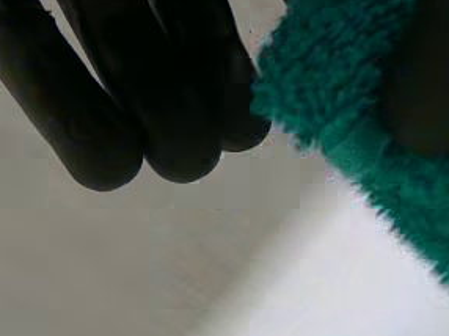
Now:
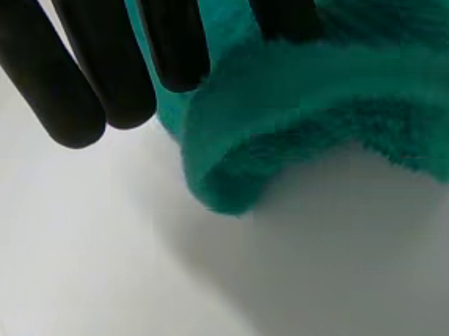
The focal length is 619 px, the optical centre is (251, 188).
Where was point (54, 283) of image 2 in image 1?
out of view
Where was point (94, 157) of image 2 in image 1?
out of view
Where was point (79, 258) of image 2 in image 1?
out of view
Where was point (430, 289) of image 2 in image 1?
out of view
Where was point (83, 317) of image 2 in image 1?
out of view
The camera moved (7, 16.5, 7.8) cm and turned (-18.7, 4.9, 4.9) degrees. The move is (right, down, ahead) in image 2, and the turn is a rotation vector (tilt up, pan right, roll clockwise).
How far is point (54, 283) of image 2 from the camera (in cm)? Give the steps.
Same point in image 1: out of view, so can't triangulate
Depth ~ 25.7 cm
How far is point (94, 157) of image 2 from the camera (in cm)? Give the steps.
Same point in image 1: out of view, so can't triangulate
Depth ~ 28.7 cm
